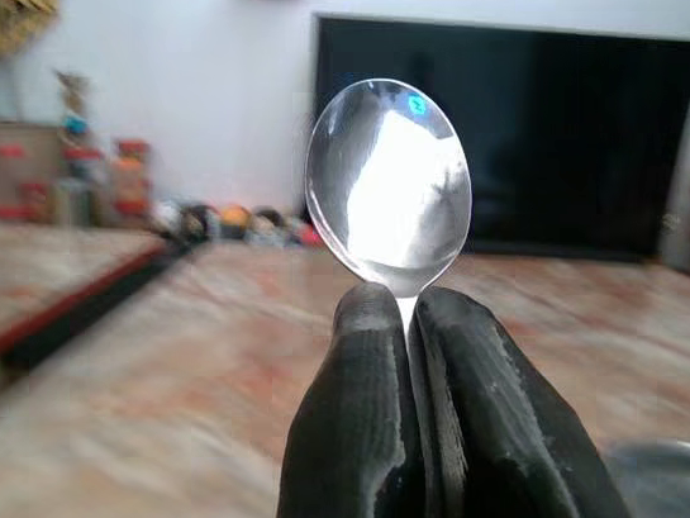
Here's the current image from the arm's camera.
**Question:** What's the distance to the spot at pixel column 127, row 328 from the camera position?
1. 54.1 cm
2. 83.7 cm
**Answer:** 1

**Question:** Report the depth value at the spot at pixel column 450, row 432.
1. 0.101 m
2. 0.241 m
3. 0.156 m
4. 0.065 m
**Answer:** 4

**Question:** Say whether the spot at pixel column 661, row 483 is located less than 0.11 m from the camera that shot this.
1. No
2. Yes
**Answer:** 1

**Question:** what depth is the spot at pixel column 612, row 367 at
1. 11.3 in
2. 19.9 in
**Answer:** 2

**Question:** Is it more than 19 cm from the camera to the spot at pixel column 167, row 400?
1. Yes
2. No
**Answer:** 1

